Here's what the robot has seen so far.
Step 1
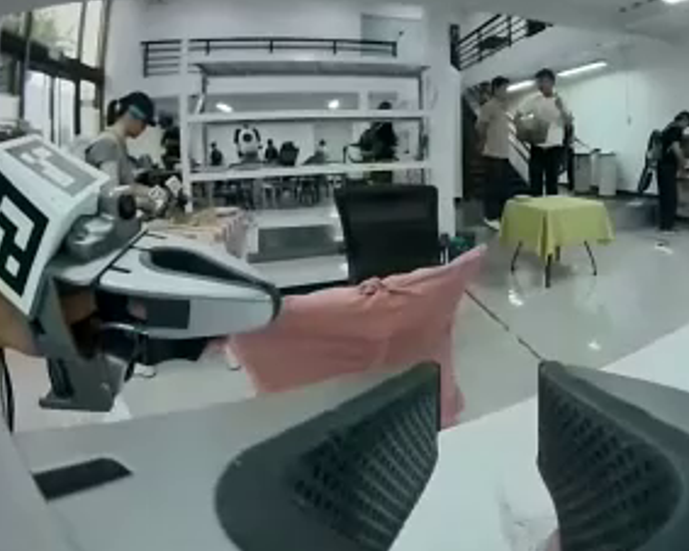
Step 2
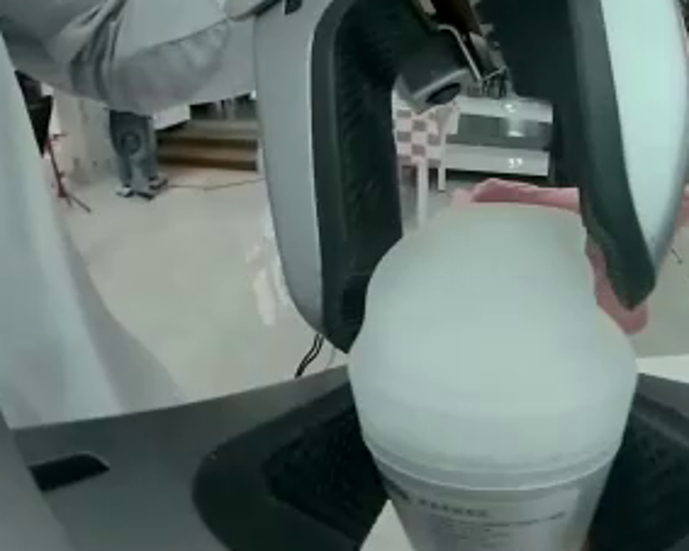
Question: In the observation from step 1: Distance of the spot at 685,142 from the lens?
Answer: It's 11.5 feet away.

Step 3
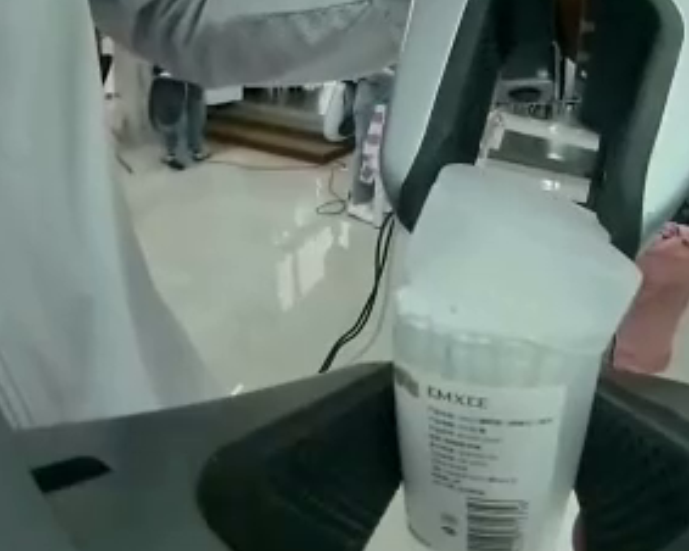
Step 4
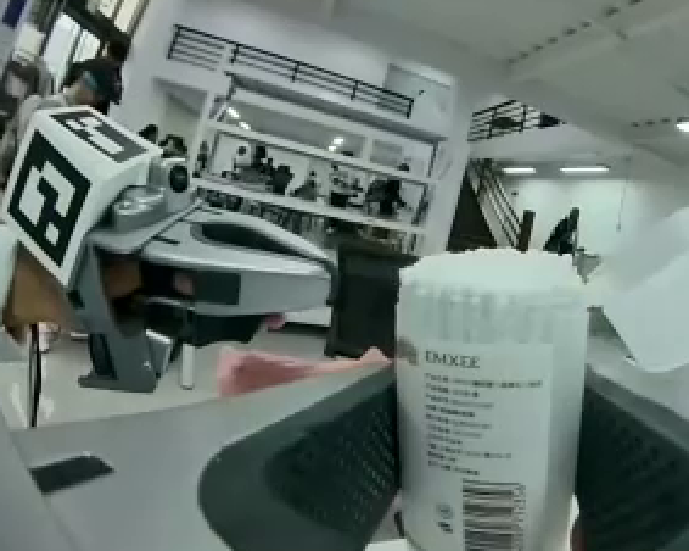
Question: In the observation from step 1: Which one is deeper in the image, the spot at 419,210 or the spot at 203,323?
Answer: The spot at 419,210 is more distant.

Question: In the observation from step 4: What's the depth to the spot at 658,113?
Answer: The depth is 10.0 feet.

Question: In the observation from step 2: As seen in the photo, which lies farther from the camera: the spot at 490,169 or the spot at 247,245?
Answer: Probably the spot at 490,169.

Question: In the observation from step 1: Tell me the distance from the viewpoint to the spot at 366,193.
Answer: Looks like 6.1 feet.

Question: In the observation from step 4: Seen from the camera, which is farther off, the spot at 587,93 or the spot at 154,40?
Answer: My answer is the spot at 154,40.

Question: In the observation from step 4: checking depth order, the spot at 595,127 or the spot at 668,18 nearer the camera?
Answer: The spot at 668,18, it seems.

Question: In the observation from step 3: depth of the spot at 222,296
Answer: That's 6.9 feet.

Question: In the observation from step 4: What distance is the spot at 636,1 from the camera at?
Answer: It's 5.1 feet away.

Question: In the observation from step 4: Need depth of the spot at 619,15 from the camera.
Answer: 5.7 feet, roughly.

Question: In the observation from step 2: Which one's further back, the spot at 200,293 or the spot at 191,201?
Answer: Probably the spot at 191,201.

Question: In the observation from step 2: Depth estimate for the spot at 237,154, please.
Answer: I'd say 13.5 feet.

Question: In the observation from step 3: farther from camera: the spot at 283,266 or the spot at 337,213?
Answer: The spot at 337,213 is further.

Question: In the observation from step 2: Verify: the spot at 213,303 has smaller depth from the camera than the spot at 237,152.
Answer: yes

